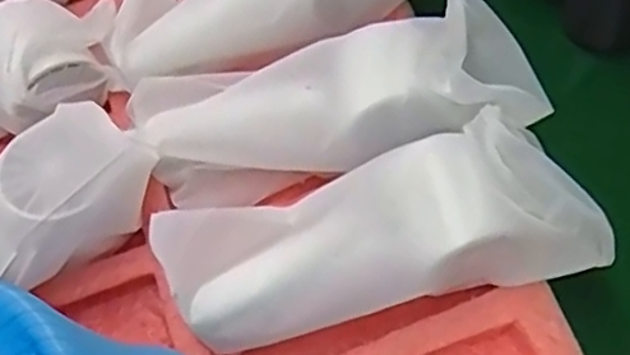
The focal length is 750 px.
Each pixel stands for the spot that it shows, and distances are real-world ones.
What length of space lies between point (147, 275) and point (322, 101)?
0.396 feet

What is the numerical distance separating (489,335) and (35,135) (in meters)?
0.236

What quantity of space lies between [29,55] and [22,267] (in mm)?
106

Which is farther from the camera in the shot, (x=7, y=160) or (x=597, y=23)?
(x=597, y=23)

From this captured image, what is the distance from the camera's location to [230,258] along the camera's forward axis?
0.344m

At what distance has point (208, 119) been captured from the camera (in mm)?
365

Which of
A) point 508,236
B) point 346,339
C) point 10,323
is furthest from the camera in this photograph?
point 346,339

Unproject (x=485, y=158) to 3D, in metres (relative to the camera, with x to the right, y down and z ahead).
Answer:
(0.077, -0.008, 0.333)

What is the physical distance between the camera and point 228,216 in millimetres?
343

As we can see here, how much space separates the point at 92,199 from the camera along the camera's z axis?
1.122 feet

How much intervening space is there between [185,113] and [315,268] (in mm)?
105

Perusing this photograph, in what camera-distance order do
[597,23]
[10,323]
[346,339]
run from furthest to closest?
[597,23]
[346,339]
[10,323]

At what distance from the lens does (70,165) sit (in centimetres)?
34.5

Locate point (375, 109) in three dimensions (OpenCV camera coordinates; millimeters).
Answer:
(28, -31, 343)

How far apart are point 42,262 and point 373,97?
169mm

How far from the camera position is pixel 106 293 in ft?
1.218

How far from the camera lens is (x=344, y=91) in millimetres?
358

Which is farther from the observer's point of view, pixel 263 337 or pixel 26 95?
pixel 26 95

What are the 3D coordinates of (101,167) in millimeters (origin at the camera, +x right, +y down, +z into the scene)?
(-97, -4, 344)

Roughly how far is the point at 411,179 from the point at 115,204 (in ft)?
0.450

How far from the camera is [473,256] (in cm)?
32.9

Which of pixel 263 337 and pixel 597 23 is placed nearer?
pixel 263 337

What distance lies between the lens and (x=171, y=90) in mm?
388
